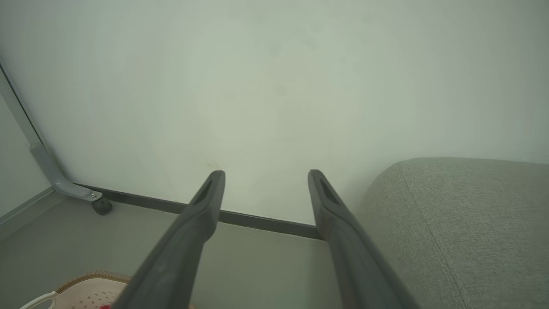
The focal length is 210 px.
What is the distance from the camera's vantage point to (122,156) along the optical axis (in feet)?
2.086

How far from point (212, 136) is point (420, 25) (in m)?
0.447

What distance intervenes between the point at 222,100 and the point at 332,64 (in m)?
0.237

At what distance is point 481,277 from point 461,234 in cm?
4.8

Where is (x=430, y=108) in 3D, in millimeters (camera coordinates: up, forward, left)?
(108, 364, -272)

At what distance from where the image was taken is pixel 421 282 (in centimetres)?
20.1

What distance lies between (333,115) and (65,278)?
30.44 inches

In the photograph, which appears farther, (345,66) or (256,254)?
(256,254)

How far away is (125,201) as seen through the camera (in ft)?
2.456

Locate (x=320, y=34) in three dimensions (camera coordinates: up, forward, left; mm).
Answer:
(224, 347, -75)

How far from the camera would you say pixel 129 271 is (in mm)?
535

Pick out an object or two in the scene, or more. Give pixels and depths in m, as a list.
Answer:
- grey metal leg (47, 171): 0.696 m

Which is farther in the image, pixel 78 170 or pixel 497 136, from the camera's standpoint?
pixel 78 170

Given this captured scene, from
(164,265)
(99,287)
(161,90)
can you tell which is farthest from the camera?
(161,90)

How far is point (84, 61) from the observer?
492 millimetres

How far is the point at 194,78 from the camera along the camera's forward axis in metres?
0.449

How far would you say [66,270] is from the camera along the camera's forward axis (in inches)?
21.11

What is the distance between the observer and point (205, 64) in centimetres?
42.6
